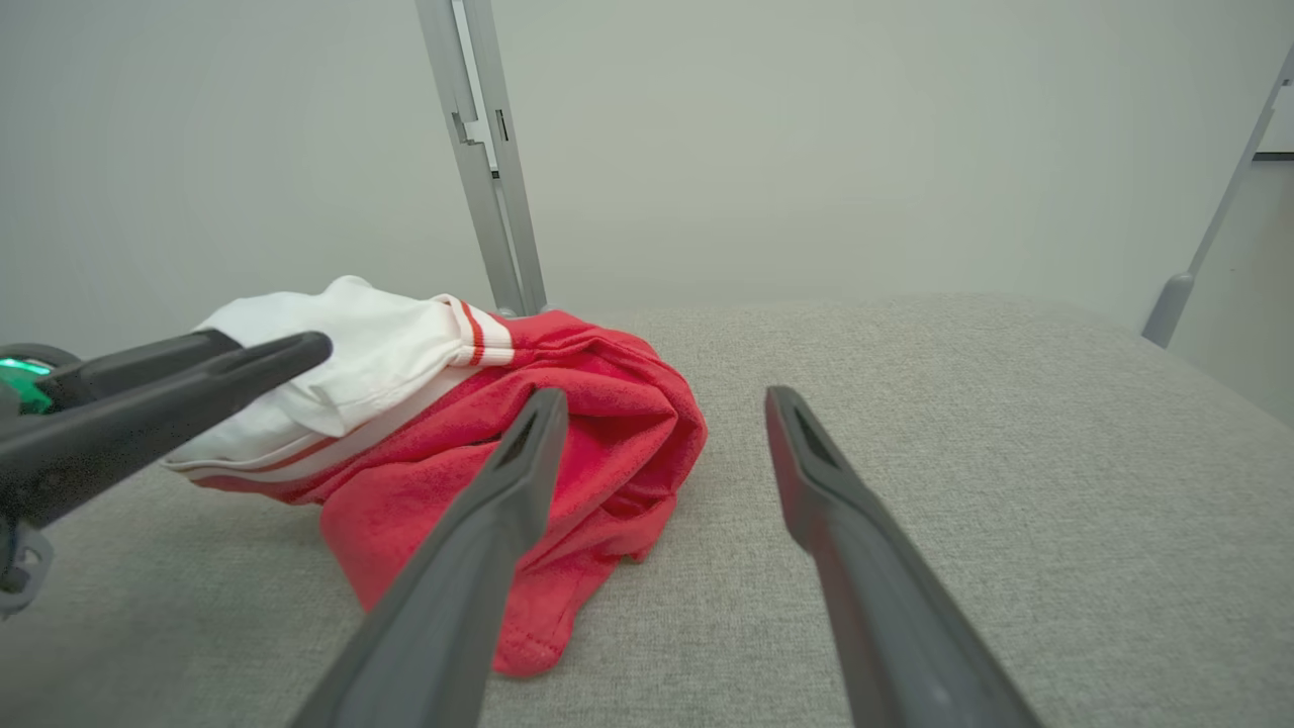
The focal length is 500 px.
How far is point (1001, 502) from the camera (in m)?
0.220
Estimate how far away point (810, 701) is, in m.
0.159
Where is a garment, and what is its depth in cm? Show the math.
Pixel: (384, 473)
Edges: (352, 584), (548, 312)
Span in pixels = √((548 - 352)² + (584 - 312)²) = 335 px
Actual span ≈ 12.6 cm
Depth = focal length × actual span / span in pixels = 500 × 12.6 / 335 = 18.8 cm
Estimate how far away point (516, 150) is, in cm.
63.4
